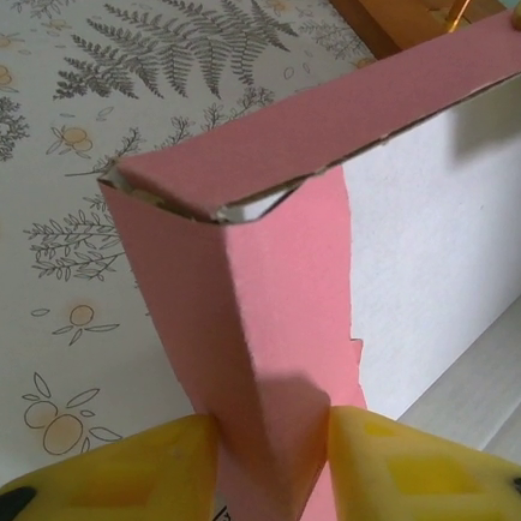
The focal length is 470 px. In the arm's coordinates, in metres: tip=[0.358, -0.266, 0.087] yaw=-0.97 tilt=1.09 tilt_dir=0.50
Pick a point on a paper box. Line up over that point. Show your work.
Paper box: pixel (383, 208)
Spot straight below the gripper: (272, 433)
Error right in the picture ≈ 0.024 m
Error up in the picture ≈ 0.049 m
Picture right, in the arm's axes = (cos(yaw), sin(yaw)) = (cos(-0.97), sin(-0.97)) = (0.565, -0.825)
Picture up, in the arm's axes = (-sin(yaw), cos(yaw)) = (0.825, 0.565)
Move = error right × picture right + error up × picture up = 0.024 × (0.565, -0.825) + 0.049 × (0.825, 0.565) = (0.054, 0.008) m
New position = tip + move = (0.358, -0.266) + (0.054, 0.008) = (0.412, -0.258) m
Distance to move = √(0.054² + 0.008²) = 0.055 m
Lined up before the move (within 0.02 m)? 0.055 ≥ 0.02, so no
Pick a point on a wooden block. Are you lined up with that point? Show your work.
Wooden block: pixel (396, 12)
Spot straight below the gripper: (272, 433)
Error right in the picture ≈ 0.093 m
Error up in the picture ≈ 0.283 m
Picture right, in the arm's axes = (cos(yaw), sin(yaw)) = (cos(-0.97), sin(-0.97)) = (0.565, -0.825)
Picture up, in the arm's axes = (-sin(yaw), cos(yaw)) = (0.825, 0.565)
Move = error right × picture right + error up × picture up = 0.093 × (0.565, -0.825) + 0.283 × (0.825, 0.565) = (0.286, 0.083) m
New position = tip + move = (0.358, -0.266) + (0.286, 0.083) = (0.644, -0.183) m
Distance to move = √(0.286² + 0.083²) = 0.298 m
Lined up (within 0.02 m)? 0.298 ≥ 0.02, so no
